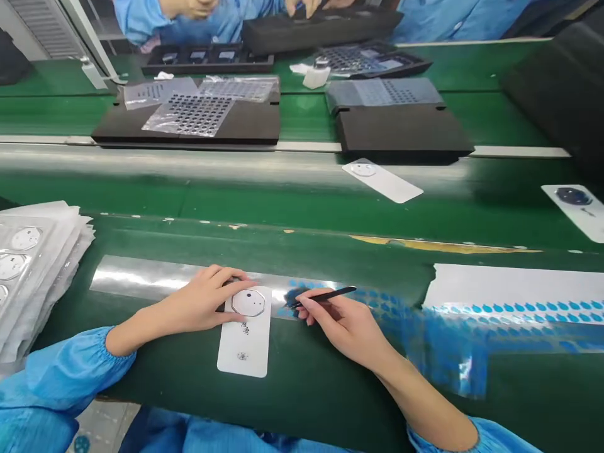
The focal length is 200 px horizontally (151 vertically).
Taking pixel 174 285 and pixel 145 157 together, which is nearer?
pixel 174 285

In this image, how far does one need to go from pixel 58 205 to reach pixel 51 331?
0.30 m

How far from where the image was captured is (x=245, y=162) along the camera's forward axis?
50.2 cm

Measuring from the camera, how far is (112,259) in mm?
284

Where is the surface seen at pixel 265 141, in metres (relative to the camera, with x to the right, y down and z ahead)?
(-0.091, -0.289, 0.531)

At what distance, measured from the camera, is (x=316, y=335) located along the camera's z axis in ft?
1.16

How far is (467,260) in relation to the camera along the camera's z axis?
506mm

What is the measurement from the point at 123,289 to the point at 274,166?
1.614 feet

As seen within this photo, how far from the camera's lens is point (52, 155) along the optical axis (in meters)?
0.34

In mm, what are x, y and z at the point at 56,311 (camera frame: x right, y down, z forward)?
(-414, 205, 212)

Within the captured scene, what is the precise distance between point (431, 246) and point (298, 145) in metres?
0.42

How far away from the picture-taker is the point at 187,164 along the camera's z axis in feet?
1.48

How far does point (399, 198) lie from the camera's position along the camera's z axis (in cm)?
55.3

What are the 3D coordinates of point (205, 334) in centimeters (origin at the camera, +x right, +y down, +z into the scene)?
(-14.4, 23.0, 28.4)

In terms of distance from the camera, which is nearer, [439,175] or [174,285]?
[174,285]

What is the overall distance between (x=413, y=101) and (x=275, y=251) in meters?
0.66

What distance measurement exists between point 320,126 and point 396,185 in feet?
1.17

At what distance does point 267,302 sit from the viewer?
0.33 metres

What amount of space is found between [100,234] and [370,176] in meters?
0.64

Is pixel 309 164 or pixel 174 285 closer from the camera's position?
pixel 174 285

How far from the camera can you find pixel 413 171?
61.7 cm
